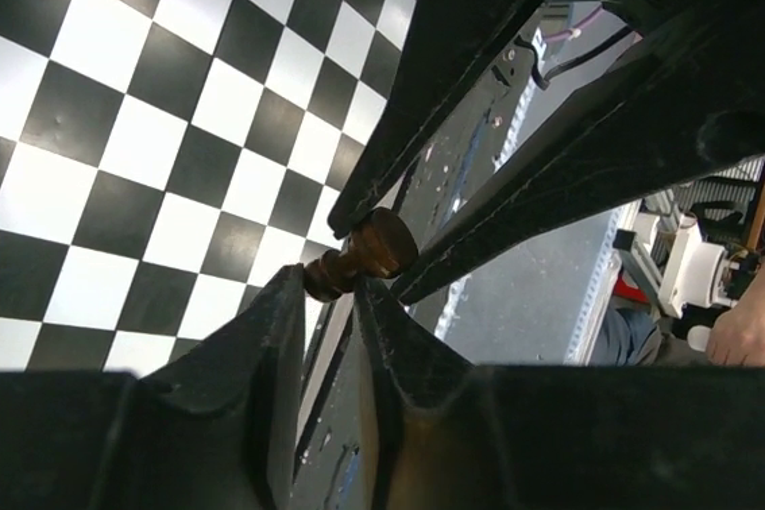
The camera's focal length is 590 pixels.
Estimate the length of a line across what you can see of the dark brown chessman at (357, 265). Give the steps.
Actual span ~ 2.7 cm
Endpoints: (316, 299), (405, 227)
Apparent span = sqrt((405 - 316)**2 + (299 - 227)**2) = 114 px
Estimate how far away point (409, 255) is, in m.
0.128
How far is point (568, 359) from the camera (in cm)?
76.5
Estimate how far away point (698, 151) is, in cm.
8.0
